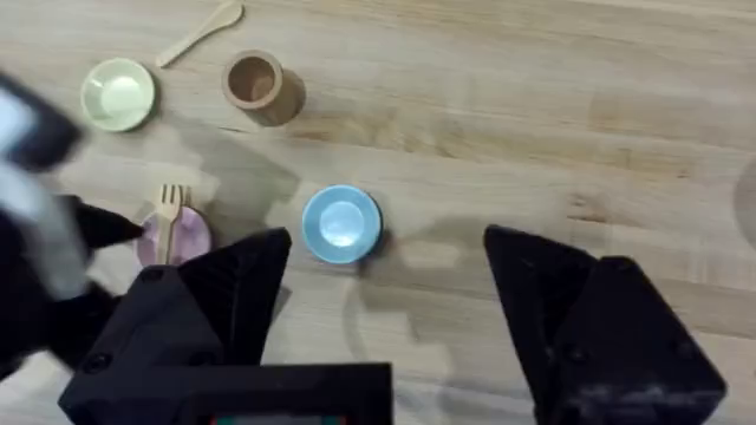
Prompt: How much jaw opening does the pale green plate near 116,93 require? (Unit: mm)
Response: 83 millimetres

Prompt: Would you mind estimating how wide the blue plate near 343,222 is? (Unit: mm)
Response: 81 millimetres

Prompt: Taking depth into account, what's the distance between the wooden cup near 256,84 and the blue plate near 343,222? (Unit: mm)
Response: 162 millimetres

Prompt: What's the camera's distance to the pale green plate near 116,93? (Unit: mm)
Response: 460 millimetres

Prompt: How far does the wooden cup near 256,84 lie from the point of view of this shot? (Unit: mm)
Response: 429 millimetres

